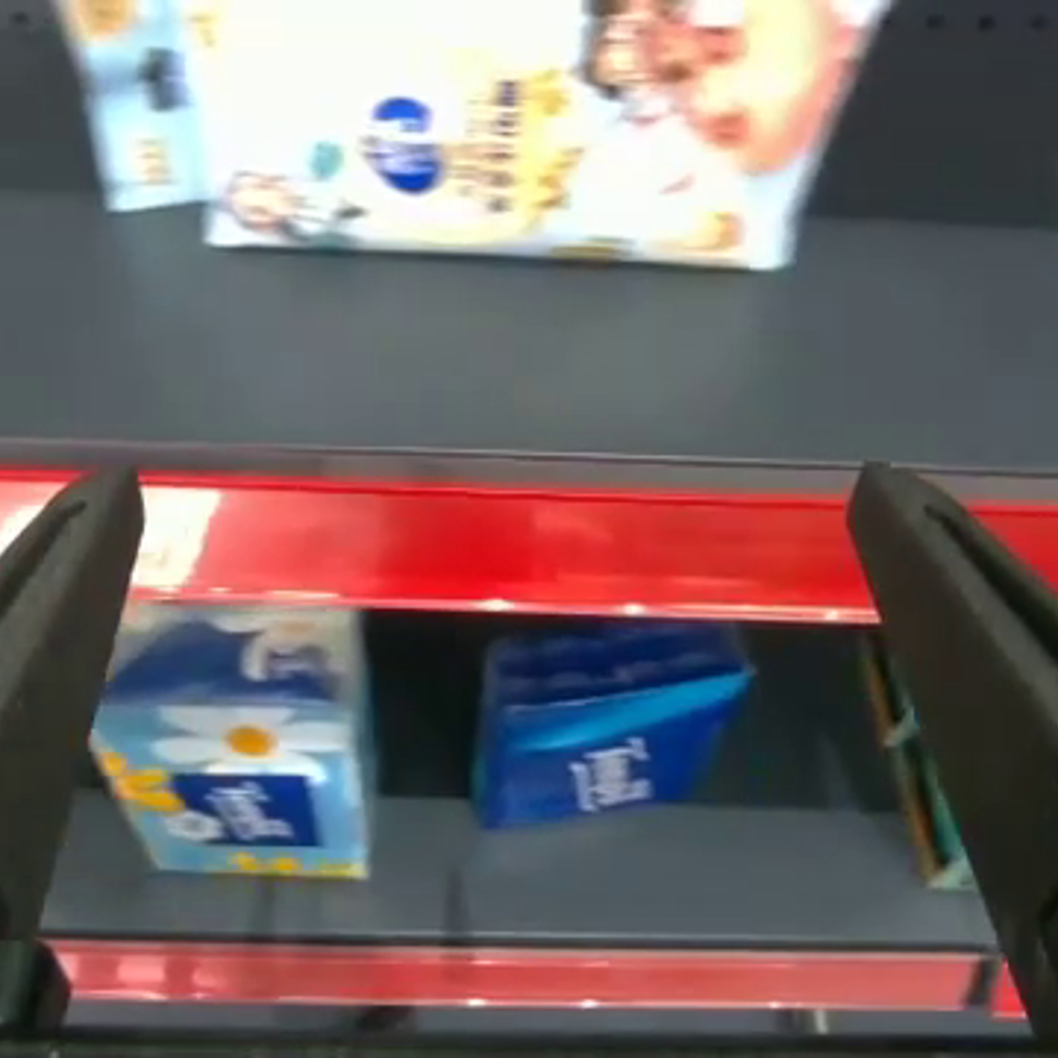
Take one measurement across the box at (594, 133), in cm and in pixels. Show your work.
Real size ≈ 19.9 cm
Edge pixels: (207, 133), (827, 133)
Size in the image = 827 − 207 = 620 px
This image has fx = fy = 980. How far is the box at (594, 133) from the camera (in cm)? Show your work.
Depth = focal length × real size / size in the image = 980 × 19.9 / 620 = 31.5 cm
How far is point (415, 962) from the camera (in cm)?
60.4
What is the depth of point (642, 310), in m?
0.34
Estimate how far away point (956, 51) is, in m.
0.48
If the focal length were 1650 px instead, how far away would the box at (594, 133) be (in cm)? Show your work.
Depth = focal length × real size / size in the image = 1650 × 19.9 / 620 = 53.0 cm
